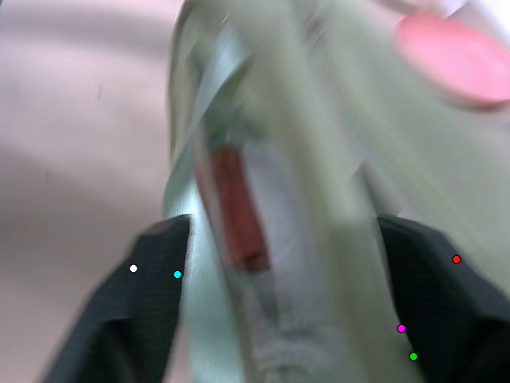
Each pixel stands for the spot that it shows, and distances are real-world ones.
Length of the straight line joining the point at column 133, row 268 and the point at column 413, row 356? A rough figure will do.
Around 69 millimetres, point to point.

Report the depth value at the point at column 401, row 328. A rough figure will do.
I'd say 79 millimetres.

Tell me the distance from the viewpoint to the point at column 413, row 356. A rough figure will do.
75 millimetres.

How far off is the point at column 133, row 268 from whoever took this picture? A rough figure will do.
I'd estimate 68 millimetres.

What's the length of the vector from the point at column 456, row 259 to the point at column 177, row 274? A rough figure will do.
I get 68 millimetres.

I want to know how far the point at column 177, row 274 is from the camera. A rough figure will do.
86 millimetres or so.

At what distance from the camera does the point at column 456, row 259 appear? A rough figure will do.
It's roughly 69 millimetres from the lens.

